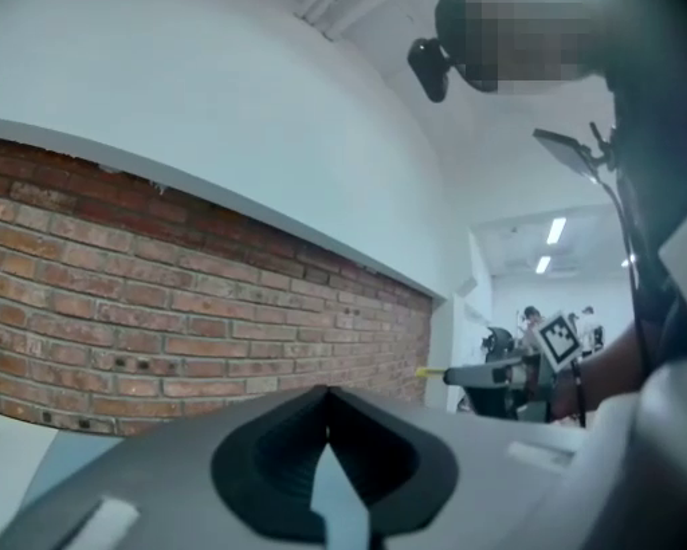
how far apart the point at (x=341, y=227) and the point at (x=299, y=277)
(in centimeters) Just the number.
23
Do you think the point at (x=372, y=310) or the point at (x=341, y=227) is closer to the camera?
point at (x=341, y=227)
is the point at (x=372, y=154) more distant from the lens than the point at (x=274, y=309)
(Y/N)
Y
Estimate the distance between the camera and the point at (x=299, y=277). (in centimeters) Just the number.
71
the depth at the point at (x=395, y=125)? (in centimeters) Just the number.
123
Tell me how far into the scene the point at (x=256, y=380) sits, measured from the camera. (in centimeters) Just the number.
54
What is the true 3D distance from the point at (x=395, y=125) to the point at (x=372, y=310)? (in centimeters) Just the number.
125
